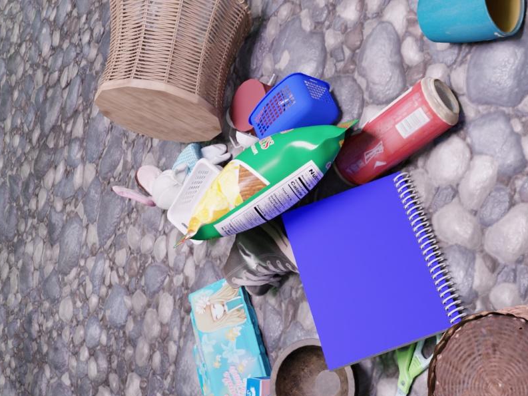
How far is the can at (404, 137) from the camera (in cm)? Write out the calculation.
Endpoints: (337, 173), (452, 91)
Physical size: about 17.8 cm
Size in pixels = sqrt((452 - 337)^2 + (173 - 91)^2) = 141 px
Focal length: about 610 px
Distance from the camera = focal length * physical size / size in pixels = 610 * 17.8 / 141 = 77.0 cm
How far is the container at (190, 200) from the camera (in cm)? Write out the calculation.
Endpoints: (210, 161), (174, 226)
Physical size: about 12.2 cm
Size in pixels = sqrt((210 - 174)^2 + (226 - 161)^2) = 74 px
Distance from the camera = focal length * physical size / size in pixels = 610 * 12.2 / 74 = 100.6 cm
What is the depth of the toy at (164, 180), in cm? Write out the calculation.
Endpoints: (112, 189), (231, 155)
Physical size: about 21.6 cm
Size in pixels = sqrt((231 - 112)^2 + (189 - 155)^2) = 124 px
Distance from the camera = focal length * physical size / size in pixels = 610 * 21.6 / 124 = 106.3 cm
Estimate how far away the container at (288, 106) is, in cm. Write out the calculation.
Endpoints: (248, 120), (336, 102)
Physical size: about 12.8 cm
Size in pixels = sqrt((336 - 248)^2 + (120 - 102)^2) = 90 px
Distance from the camera = focal length * physical size / size in pixels = 610 * 12.8 / 90 = 86.8 cm
